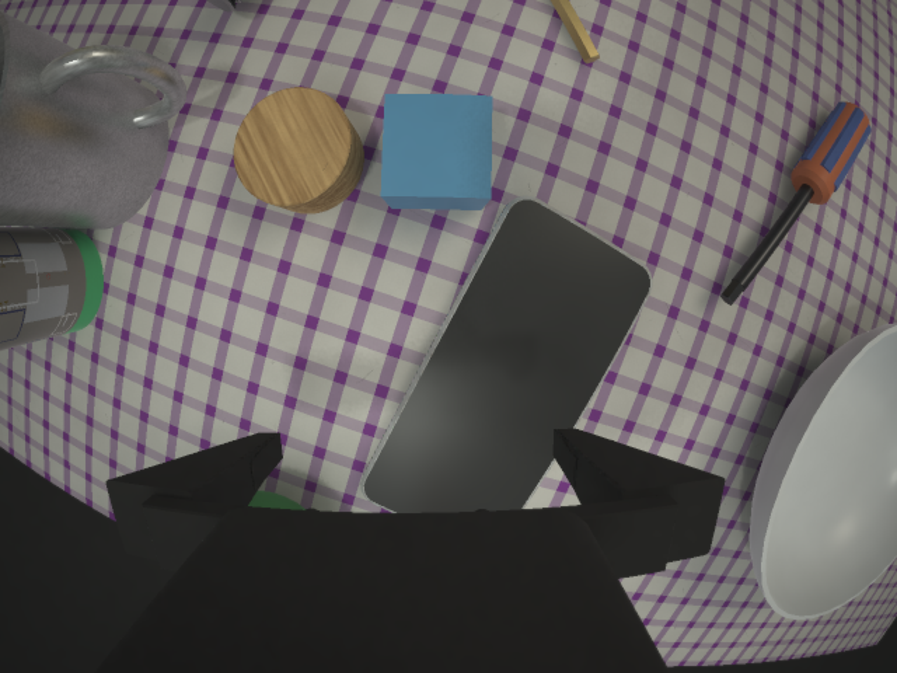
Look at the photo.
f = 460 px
* **the screwdriver at x=810, y=184 forward offset from the jaw tips along the approach axis:** 3.7 cm.
* **gripper translation to the phone at x=509, y=366:** Right by 3.9 cm, up by 1.8 cm, forward by 4.9 cm.
* **camera range to the mug at x=79, y=129:** 12.2 cm.
* **remaining stroke from fingertips to the surface at x=845, y=454:** 5.7 cm.
* **lateral move to align with the block at x=436, y=152:** Right by 0.7 cm.
* **the mug at x=79, y=129 alignment move from the gripper's centerline:** Left by 12.8 cm, up by 11.8 cm.
* **three-part gripper move to the bowl at x=830, y=483:** Right by 26.7 cm, down by 6.9 cm, forward by 5.7 cm.
